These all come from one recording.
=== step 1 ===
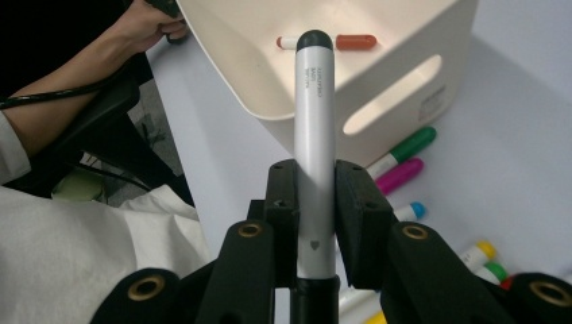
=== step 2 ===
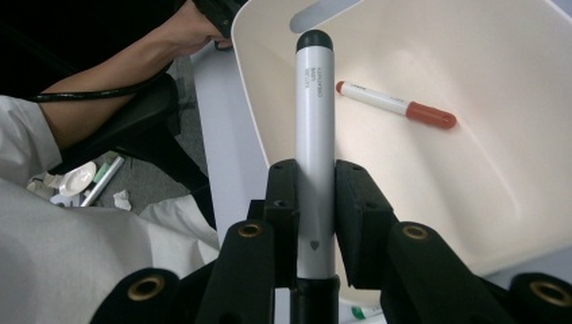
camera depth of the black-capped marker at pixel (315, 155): 4 in
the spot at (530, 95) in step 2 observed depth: 9 in
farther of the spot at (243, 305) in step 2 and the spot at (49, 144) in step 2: The spot at (49, 144) in step 2
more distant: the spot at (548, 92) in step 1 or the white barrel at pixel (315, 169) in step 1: The spot at (548, 92) in step 1
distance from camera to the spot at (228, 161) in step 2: 15 in
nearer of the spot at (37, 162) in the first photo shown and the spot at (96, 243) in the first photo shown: The spot at (96, 243) in the first photo shown
